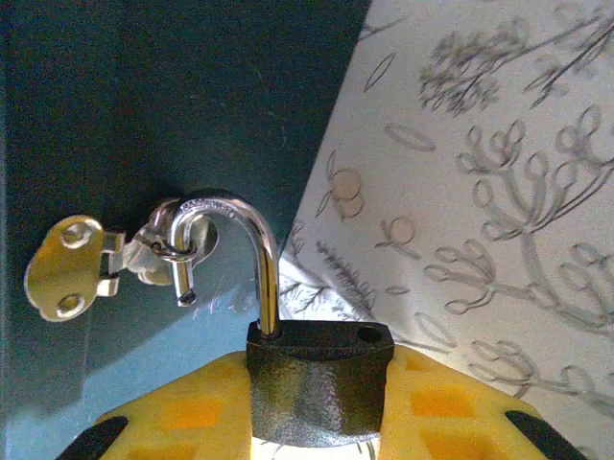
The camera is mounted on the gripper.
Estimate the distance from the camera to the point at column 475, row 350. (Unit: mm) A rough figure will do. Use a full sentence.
The point at column 475, row 350 sits 86 mm from the camera.
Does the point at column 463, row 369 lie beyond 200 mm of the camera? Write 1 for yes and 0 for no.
0
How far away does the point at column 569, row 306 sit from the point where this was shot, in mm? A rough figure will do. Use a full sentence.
The z-distance from the camera to the point at column 569, row 306 is 74 mm.
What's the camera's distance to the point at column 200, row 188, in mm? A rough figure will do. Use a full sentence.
The range from the camera to the point at column 200, row 188 is 83 mm.
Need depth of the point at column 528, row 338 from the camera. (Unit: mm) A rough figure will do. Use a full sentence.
The range from the camera to the point at column 528, row 338 is 79 mm.
